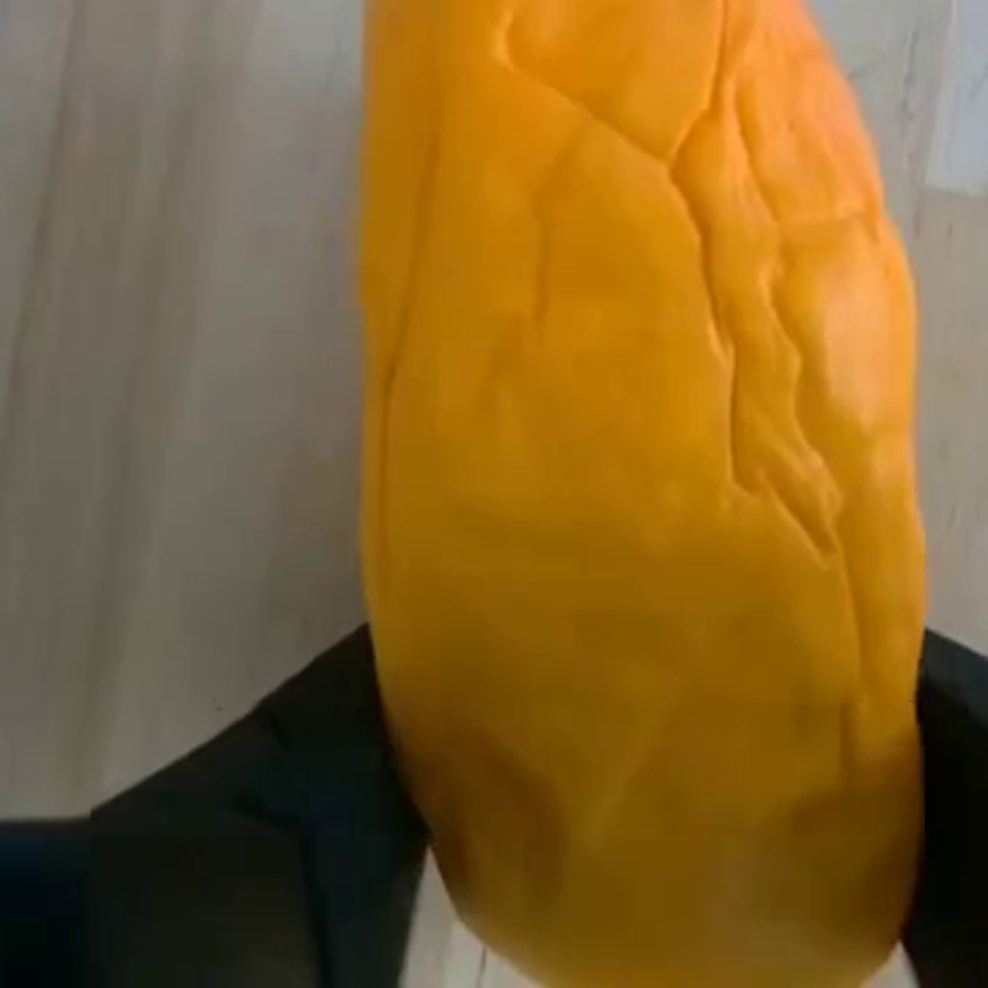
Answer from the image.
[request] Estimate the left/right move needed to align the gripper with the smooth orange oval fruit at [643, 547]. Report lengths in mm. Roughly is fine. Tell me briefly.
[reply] About 5 millimeters left.
